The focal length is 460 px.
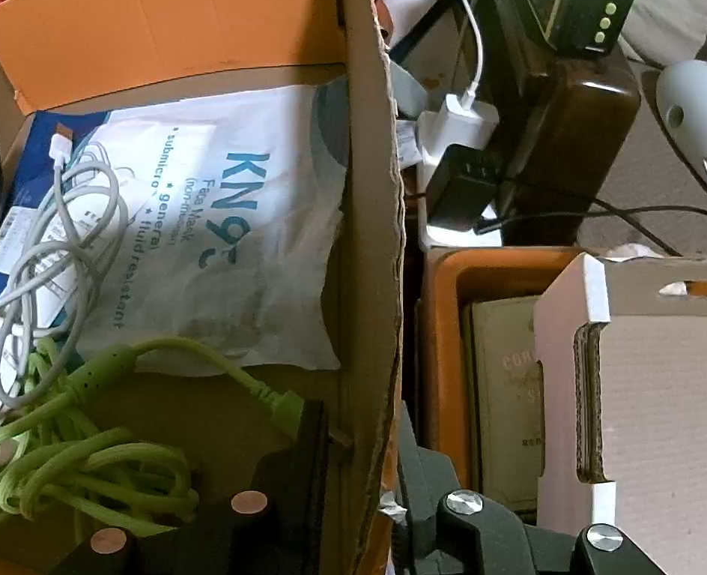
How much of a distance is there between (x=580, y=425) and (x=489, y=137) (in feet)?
1.040

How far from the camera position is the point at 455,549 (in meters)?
0.073

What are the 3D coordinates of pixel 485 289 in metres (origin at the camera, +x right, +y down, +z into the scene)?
(0.085, 0.001, 0.289)

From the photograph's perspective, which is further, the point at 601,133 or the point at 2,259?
the point at 601,133

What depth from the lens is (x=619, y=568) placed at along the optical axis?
0.185ft

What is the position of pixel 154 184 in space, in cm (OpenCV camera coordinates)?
(-9.7, -5.1, 20.7)

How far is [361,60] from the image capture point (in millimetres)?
158

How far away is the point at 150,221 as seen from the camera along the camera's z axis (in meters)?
0.196

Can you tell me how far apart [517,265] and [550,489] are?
0.149 metres

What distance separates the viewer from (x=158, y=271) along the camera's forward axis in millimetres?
182

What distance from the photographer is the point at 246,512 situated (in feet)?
0.247

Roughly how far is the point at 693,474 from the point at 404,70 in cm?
50.7

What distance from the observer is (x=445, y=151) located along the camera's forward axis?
15.01 inches

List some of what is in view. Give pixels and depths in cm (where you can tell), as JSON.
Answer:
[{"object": "green cable", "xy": [76, 449]}, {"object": "white cable", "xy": [61, 239]}, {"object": "orange crate", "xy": [442, 321], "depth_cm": 26.8}, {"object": "folded cardboard carrier", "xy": [690, 426], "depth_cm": 17.6}]

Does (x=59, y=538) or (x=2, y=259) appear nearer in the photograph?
(x=59, y=538)

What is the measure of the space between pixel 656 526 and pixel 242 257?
22.4 cm

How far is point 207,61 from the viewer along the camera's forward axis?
0.248m

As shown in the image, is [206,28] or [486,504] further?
[206,28]
